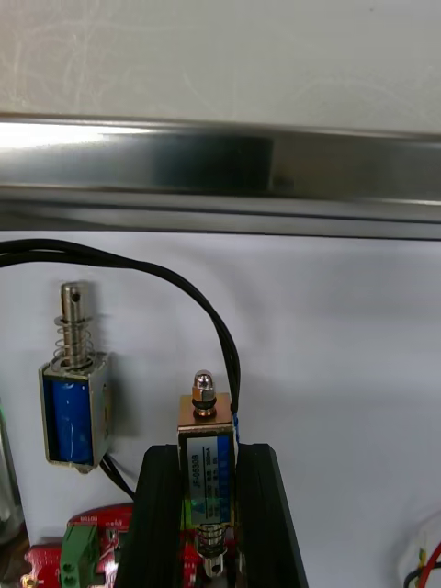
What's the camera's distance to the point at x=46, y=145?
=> 6.0 centimetres
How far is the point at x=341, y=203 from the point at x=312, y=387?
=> 6.6 centimetres
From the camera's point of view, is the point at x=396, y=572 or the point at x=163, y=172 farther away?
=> the point at x=396, y=572
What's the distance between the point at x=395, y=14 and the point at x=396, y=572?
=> 18.8 centimetres
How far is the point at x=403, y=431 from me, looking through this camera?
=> 11.8 centimetres
